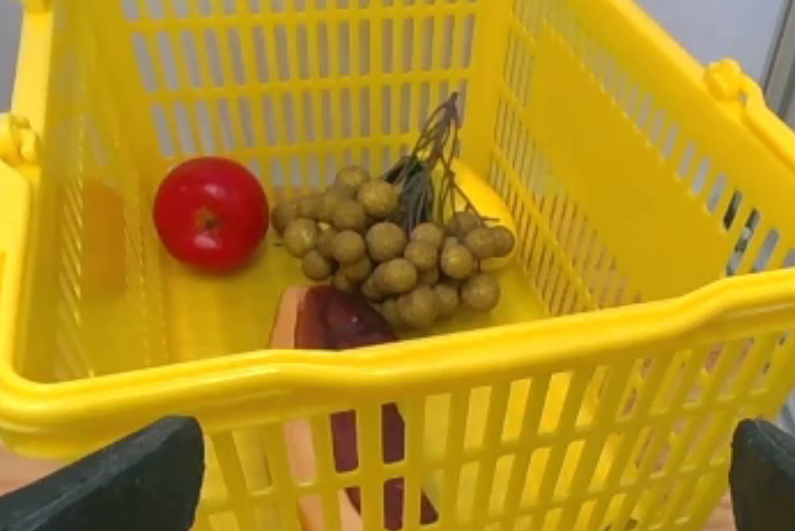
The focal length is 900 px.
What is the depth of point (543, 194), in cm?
62.0
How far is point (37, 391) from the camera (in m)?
0.240
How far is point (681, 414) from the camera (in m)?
0.355
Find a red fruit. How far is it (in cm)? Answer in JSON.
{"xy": [210, 210], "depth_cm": 61.2}
